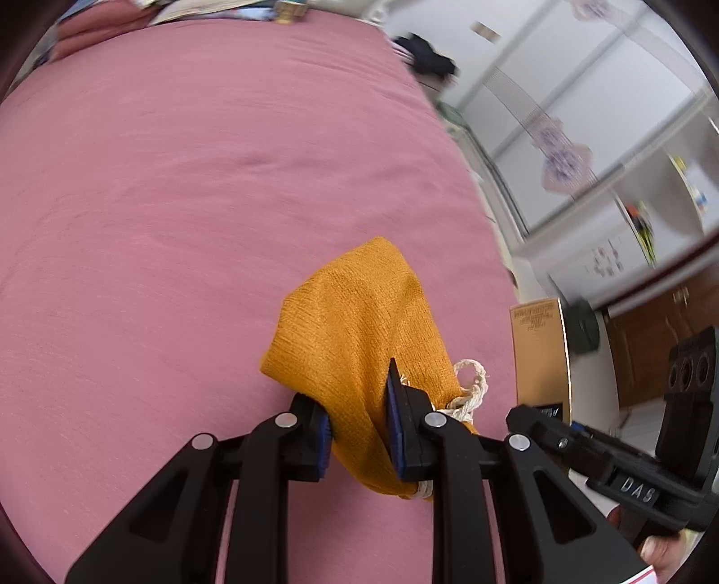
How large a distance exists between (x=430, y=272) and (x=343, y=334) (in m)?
0.266

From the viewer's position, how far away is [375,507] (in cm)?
20.0

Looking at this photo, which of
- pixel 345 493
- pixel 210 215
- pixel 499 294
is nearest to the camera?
pixel 345 493

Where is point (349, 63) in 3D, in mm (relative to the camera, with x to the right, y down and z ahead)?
(-30, -657, 555)

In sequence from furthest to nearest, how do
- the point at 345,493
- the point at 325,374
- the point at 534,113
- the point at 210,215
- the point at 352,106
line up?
the point at 534,113 > the point at 352,106 > the point at 210,215 > the point at 345,493 > the point at 325,374

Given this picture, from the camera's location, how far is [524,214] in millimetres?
1319

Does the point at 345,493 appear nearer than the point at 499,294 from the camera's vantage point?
Yes

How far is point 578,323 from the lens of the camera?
44.24 inches

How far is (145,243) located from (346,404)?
26.7 centimetres

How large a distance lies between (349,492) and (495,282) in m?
0.354

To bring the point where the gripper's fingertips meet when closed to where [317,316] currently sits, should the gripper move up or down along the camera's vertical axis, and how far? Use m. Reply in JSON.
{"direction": "up", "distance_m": 0.029}

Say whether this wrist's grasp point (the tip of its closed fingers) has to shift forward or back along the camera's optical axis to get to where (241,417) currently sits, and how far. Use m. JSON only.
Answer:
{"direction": "forward", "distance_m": 0.066}

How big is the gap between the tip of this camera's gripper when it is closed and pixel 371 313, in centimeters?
4.0

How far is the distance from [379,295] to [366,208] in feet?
0.840

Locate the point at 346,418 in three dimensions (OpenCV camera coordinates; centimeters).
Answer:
(-0.5, 3.8, 8.3)

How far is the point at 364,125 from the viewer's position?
420mm

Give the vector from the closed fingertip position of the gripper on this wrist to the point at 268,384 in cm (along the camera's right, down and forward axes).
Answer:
(-7.7, 3.6, 8.7)

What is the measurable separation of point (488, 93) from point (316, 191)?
6.353ft

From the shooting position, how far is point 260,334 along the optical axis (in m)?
0.231

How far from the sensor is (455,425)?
0.227 ft

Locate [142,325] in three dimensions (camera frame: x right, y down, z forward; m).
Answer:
(-0.193, 0.022, 0.187)

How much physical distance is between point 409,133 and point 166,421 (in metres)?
0.583

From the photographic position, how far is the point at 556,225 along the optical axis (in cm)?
112.2

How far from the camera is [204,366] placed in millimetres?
200

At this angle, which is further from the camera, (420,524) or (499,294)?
(499,294)

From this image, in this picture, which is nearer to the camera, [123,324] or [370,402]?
[370,402]

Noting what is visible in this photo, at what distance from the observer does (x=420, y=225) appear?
36.6 centimetres
